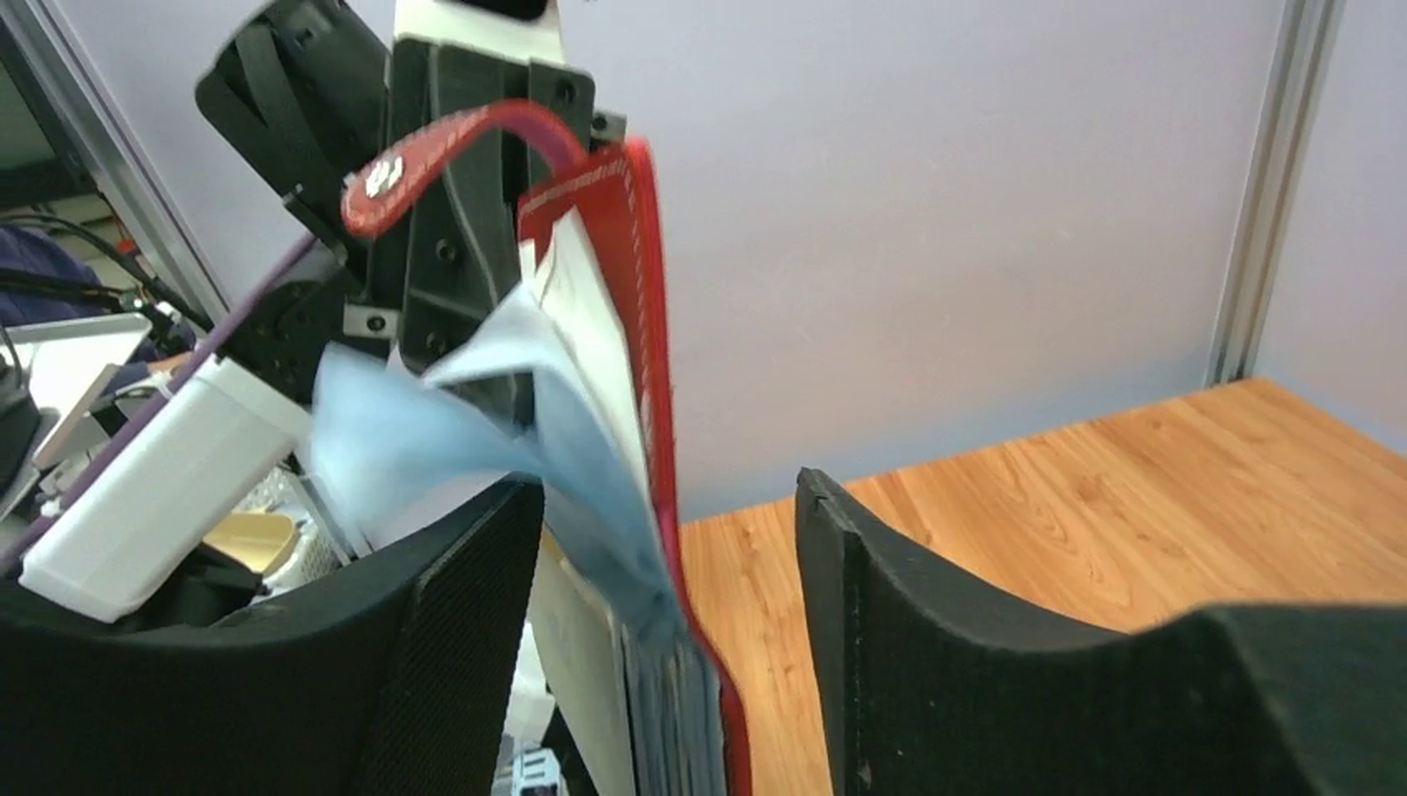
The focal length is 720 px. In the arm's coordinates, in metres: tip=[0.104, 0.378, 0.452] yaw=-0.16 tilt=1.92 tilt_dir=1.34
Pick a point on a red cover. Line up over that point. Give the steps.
Red cover: pixel (642, 332)
Spot straight below the gripper: (668, 487)
Offset right in the image: about 0.005 m (measured in the arm's xy plane; from this camera angle, the point appears left of the landing spot)
Offset up in the image: about -0.019 m (measured in the arm's xy plane; from this camera angle, the point appears above the landing spot)
Image right, in the arm's axes = (cos(yaw), sin(yaw)) = (cos(-0.16), sin(-0.16)) = (0.987, -0.159)
Image up, in the arm's axes = (-sin(yaw), cos(yaw)) = (0.159, 0.987)
Move = offset right * image right + offset up * image up = 0.005 * (0.987, -0.159) + (-0.019) * (0.159, 0.987) = (0.002, -0.020) m
New position = tip + move = (0.104, 0.378) + (0.002, -0.020) = (0.106, 0.358) m
Length of the move = sqrt(0.002^2 + (-0.020)^2) = 0.02010 m
Lined up already (within 0.02 m)? 0.02010 >= 0.02, so no
